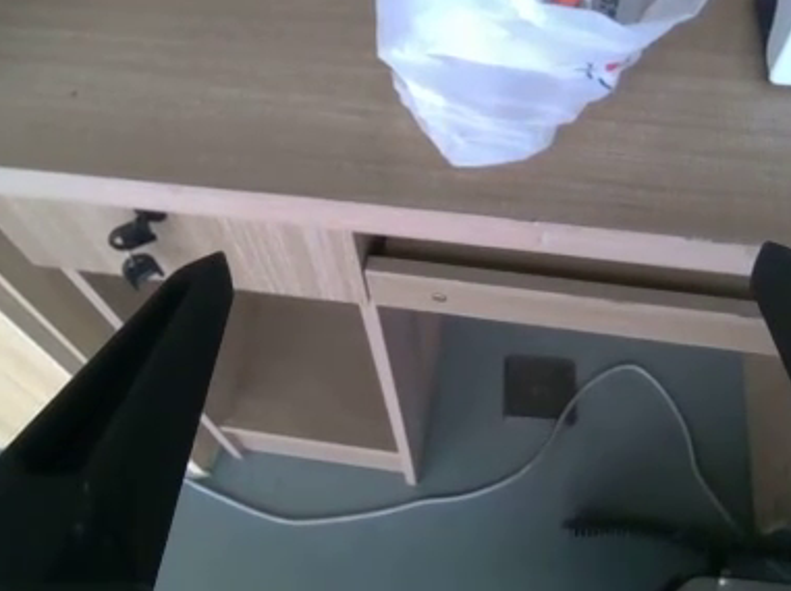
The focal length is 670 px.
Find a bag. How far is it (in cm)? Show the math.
Position in the image: (486, 59)
Edge pixels: (376, 41), (657, 41)
Apparent size = 657 - 376 = 281 px
True size ≈ 15.7 cm
Distance from the camera = focal length * true size / apparent size = 670 * 15.7 / 281 = 37.4 cm
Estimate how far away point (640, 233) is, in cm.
39.3
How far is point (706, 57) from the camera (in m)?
0.472
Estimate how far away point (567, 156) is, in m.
0.425
